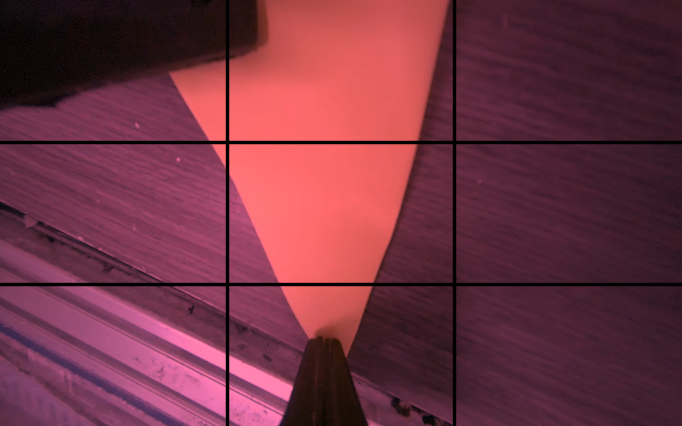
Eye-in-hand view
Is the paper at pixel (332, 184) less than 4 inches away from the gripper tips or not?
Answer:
yes
